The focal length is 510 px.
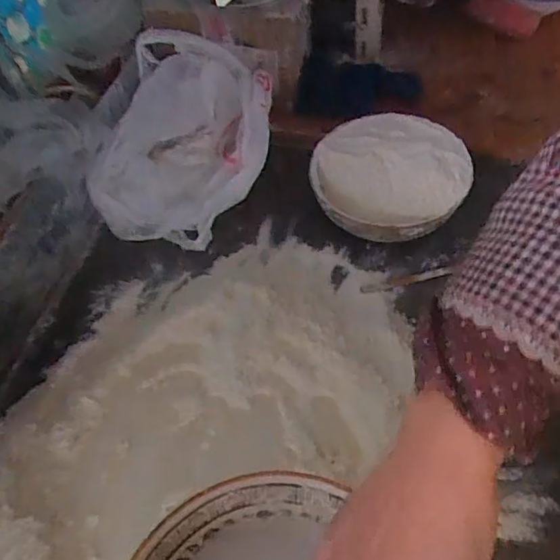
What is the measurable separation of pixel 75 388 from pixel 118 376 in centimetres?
4.4

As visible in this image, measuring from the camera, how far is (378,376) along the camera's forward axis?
1.639ft

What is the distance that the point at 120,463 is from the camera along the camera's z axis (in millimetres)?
485

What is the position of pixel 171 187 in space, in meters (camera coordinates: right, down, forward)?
(-0.135, -0.116, 0.639)

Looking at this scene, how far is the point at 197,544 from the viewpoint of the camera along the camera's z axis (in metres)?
0.350

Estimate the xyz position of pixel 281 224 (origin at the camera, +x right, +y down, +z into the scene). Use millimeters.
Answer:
(2, -70, 651)

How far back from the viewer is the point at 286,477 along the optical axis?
35.8cm

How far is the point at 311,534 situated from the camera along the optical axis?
0.351m

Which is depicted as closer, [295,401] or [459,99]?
[295,401]

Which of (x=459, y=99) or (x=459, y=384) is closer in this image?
(x=459, y=384)

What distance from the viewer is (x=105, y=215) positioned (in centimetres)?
61.4

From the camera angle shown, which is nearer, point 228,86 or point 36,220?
point 36,220

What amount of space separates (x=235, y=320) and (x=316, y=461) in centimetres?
16.3

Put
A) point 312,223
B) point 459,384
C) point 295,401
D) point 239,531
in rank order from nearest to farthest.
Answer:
point 459,384
point 239,531
point 295,401
point 312,223

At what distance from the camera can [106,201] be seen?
2.002 feet

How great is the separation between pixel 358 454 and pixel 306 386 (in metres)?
0.081

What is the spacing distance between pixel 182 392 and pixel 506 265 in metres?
0.348

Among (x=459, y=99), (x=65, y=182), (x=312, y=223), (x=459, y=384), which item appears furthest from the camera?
(x=459, y=99)

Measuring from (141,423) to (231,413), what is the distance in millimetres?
89

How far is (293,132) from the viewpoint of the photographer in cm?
72.4

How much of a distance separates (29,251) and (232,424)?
0.286 metres

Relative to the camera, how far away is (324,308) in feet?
1.832

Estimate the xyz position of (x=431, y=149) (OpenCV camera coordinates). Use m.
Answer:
(0.180, -0.155, 0.609)
